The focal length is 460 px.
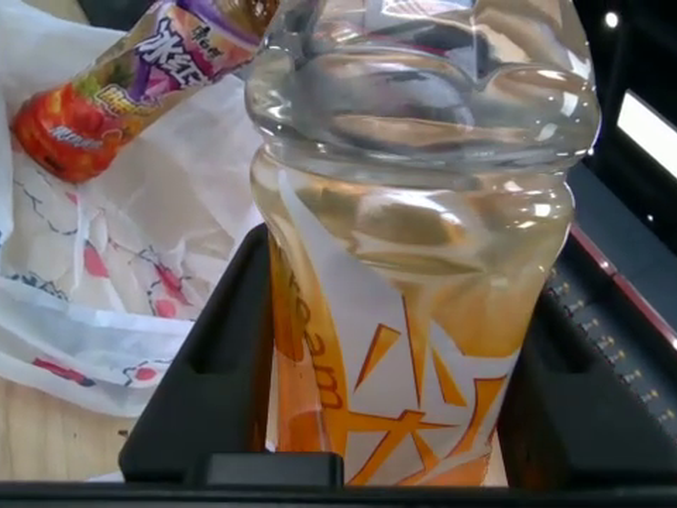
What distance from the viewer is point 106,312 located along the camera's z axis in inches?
10.41

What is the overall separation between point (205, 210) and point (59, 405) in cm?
26.3

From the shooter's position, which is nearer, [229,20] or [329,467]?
[329,467]

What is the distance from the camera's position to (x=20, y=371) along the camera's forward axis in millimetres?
206

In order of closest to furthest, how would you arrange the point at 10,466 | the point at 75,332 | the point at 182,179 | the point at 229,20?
the point at 10,466
the point at 75,332
the point at 229,20
the point at 182,179

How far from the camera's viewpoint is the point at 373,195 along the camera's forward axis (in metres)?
0.075

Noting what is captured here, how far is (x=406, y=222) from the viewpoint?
7.4 centimetres

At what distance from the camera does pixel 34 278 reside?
258mm

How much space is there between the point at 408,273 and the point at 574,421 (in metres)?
0.034

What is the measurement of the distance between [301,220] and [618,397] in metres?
0.059

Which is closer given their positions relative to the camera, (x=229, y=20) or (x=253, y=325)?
(x=253, y=325)

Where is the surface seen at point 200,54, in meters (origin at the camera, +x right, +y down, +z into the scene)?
(-0.091, -0.133, 0.306)

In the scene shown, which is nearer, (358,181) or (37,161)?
(358,181)

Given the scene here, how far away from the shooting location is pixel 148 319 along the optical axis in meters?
0.272

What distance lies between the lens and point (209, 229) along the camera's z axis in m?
0.455

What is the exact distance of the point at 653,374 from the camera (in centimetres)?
184.5

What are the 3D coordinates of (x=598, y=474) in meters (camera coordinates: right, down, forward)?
(0.036, 0.031, 0.064)

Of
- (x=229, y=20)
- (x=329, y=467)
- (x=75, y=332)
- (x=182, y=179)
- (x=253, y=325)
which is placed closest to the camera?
(x=329, y=467)

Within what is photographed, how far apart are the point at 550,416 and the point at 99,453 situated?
0.759 ft

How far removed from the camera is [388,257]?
2.95 inches

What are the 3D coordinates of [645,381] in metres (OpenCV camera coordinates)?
(1.236, 0.514, 1.846)

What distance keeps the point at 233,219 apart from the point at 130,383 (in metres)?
0.227
